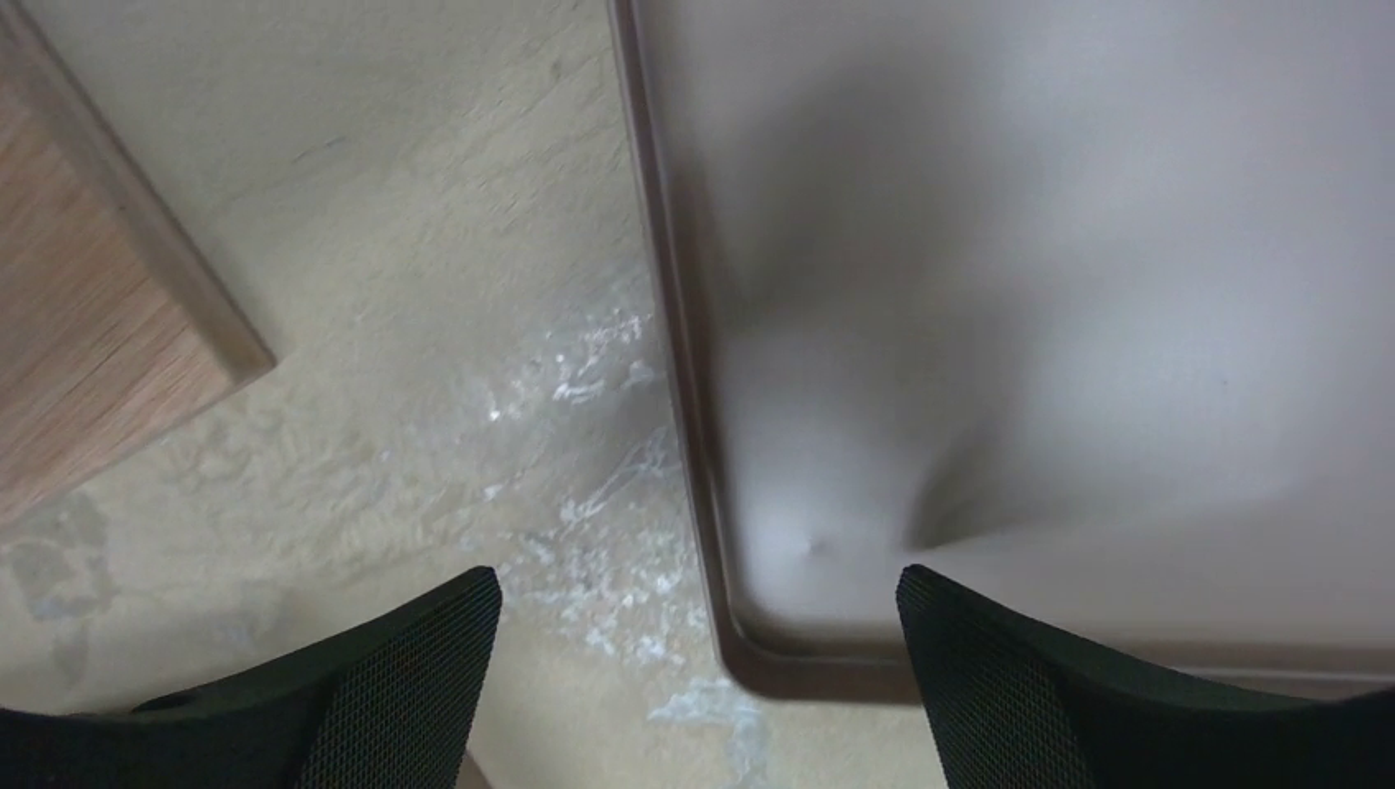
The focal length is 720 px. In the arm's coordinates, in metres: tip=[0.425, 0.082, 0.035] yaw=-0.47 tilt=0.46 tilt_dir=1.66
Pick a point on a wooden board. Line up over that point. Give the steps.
Wooden board: at (129, 341)
Going straight down, the gripper lands at: (725, 521)
Offset right in the image ≈ -0.147 m
Offset up in the image ≈ 0.040 m
Image right, in the arm's axes = (cos(yaw), sin(yaw)) = (cos(-0.47), sin(-0.47)) = (0.892, -0.453)
Image up, in the arm's axes = (-sin(yaw), cos(yaw)) = (0.453, 0.892)
Move = offset right × image right + offset up × image up = -0.147 × (0.892, -0.453) + 0.040 × (0.453, 0.892) = (-0.113, 0.102) m
Target = tip + move = (0.425, 0.082) + (-0.113, 0.102) = (0.312, 0.184) m
Distance to move = √((-0.113)² + 0.102²) = 0.152 m
Lined up to begin with (within 0.02 m)? 0.152 ≥ 0.02, so no
